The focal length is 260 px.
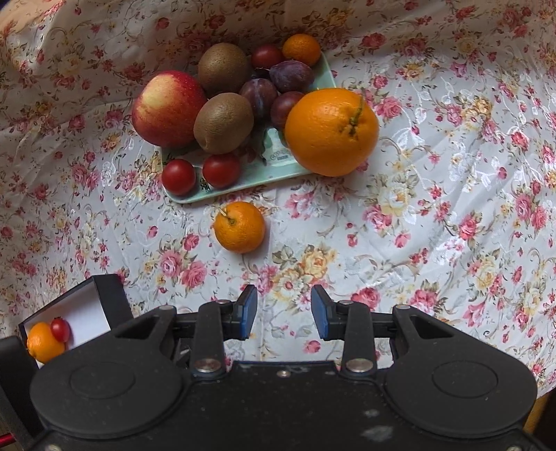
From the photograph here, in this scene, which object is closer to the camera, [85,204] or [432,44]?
[432,44]

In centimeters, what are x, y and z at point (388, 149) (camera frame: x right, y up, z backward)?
(9.3, 7.2, -21.5)

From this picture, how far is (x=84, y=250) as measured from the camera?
0.269 metres

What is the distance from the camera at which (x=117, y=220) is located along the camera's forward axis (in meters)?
0.260

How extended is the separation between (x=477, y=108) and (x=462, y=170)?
82 mm

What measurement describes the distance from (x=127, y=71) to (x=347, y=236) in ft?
0.949

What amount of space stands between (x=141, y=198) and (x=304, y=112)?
20.2 cm

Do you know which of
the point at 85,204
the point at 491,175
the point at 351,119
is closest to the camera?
the point at 351,119

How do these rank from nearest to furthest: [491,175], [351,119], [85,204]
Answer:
[351,119] < [491,175] < [85,204]

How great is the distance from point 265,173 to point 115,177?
0.196 m

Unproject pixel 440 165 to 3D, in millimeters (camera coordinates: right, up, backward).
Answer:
(143, 58, -203)

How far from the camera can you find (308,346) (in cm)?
21.3

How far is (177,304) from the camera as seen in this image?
0.237 m

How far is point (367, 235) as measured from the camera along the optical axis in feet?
0.695

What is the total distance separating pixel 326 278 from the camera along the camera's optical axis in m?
0.215

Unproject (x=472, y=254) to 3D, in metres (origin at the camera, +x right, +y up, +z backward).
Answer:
(0.171, -0.024, -0.191)

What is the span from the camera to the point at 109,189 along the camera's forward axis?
0.266 m

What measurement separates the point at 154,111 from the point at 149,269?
0.524 feet

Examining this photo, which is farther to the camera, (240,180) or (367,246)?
(240,180)

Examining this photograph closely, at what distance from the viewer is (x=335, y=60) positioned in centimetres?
22.5

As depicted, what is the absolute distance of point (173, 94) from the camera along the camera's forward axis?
0.592ft

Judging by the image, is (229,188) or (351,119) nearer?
(351,119)

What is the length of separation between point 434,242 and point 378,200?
0.063m
